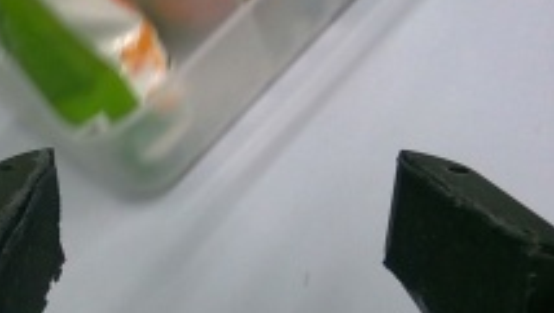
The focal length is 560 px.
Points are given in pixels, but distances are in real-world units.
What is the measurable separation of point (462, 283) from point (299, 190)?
0.435 ft

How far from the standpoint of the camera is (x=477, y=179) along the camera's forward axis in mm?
95

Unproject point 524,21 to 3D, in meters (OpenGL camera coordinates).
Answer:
(0.100, 0.055, -0.251)

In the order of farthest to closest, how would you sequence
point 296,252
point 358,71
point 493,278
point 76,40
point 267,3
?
1. point 358,71
2. point 267,3
3. point 296,252
4. point 76,40
5. point 493,278

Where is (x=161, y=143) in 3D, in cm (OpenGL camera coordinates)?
(-4.5, 0.5, -21.3)

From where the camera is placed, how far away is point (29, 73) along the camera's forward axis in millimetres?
182

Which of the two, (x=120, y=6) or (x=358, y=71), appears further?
(x=358, y=71)

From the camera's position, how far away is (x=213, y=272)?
20.3 centimetres

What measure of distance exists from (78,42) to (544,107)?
6.59 inches

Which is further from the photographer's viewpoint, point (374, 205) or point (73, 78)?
point (374, 205)

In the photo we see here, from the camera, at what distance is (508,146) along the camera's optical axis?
0.702ft

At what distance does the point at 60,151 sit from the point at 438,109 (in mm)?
169

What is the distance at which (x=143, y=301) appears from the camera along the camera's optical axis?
201 mm

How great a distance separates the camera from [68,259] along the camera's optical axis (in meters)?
0.219

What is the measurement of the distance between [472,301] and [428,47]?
0.604ft

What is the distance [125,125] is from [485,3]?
0.550 ft

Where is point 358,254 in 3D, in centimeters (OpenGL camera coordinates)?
(2.6, -3.3, -19.8)

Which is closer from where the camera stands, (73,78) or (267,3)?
(73,78)

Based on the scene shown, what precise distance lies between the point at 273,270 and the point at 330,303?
0.023 meters

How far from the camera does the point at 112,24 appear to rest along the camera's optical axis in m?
0.191

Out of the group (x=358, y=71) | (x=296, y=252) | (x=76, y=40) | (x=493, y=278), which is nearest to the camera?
(x=493, y=278)

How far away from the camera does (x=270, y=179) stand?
0.225 metres

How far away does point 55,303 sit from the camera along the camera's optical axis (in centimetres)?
20.7
